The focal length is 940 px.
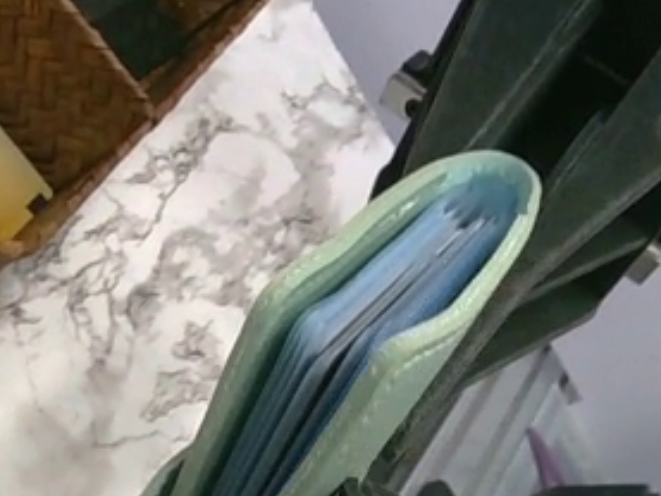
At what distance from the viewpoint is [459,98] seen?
192 millimetres

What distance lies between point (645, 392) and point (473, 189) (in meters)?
0.606

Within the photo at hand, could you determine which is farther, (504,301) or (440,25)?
(440,25)

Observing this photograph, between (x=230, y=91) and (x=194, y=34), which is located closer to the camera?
(x=194, y=34)

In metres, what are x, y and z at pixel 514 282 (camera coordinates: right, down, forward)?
(0.034, 0.007, 0.182)

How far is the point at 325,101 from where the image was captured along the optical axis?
0.641 metres

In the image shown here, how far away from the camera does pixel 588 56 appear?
0.201 metres

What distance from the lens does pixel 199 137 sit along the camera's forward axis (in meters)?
0.526

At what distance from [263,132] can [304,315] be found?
454 millimetres

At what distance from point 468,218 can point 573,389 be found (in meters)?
0.622

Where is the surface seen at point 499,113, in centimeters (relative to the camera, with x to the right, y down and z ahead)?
(3.1, -2.5, 19.0)

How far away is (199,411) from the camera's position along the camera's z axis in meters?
0.448

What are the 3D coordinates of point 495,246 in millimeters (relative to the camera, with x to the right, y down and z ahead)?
(26, 0, 158)

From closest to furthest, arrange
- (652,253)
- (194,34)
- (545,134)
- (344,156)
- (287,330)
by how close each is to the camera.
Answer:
(287,330) < (545,134) < (652,253) < (194,34) < (344,156)

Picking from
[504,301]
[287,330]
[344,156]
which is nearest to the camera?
[287,330]

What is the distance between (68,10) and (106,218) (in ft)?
0.374

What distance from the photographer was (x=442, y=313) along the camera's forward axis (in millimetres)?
138

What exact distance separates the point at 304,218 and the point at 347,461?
0.442m

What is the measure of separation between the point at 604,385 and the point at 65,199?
1.651 feet

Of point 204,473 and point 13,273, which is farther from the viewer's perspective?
point 13,273

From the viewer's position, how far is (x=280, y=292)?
0.128 metres

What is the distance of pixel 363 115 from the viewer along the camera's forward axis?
67.4 centimetres

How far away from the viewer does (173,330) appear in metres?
0.454
